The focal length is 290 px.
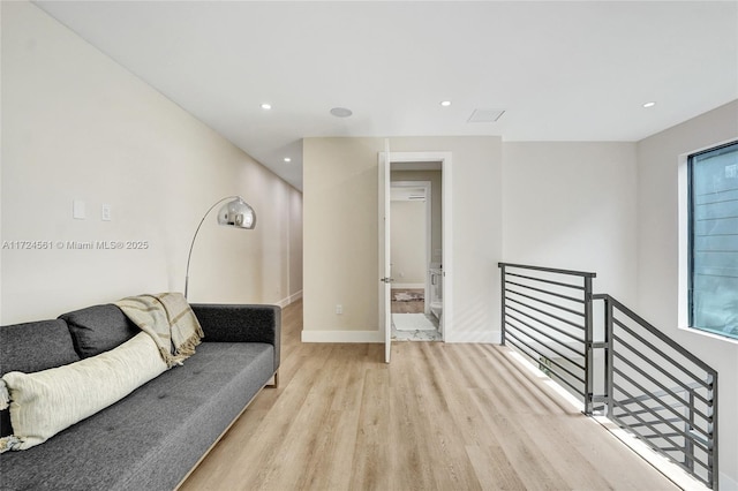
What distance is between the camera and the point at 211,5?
65.0 inches

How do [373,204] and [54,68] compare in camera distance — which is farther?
[373,204]

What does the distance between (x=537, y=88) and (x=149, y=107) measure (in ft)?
11.0

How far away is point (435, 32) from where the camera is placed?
186cm

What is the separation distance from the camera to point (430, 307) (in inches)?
198

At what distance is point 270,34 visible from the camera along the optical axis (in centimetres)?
187

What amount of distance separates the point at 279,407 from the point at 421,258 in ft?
21.6

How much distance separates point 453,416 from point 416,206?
22.2ft

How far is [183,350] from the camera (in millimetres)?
2002

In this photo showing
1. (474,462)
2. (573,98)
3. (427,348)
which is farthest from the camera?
(427,348)

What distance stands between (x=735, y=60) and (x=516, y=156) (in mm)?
1889

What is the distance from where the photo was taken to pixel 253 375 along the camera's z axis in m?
1.96

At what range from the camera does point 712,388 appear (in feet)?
5.92

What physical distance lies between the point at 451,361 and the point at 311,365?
1.45 m

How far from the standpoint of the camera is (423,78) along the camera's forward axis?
2365mm

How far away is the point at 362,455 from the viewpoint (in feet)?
5.50

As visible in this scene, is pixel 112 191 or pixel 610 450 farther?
pixel 112 191

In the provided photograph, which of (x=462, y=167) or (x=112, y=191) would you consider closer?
(x=112, y=191)

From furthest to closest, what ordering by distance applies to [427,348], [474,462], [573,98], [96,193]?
[427,348]
[573,98]
[96,193]
[474,462]

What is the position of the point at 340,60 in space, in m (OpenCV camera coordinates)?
(-0.21, -1.36, 2.13)

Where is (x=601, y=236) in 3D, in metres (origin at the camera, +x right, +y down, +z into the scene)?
(3.08, -0.11, 3.83)

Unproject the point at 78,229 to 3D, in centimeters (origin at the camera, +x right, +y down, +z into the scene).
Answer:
(-191, -10, 190)

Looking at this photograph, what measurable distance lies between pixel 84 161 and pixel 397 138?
2.97m
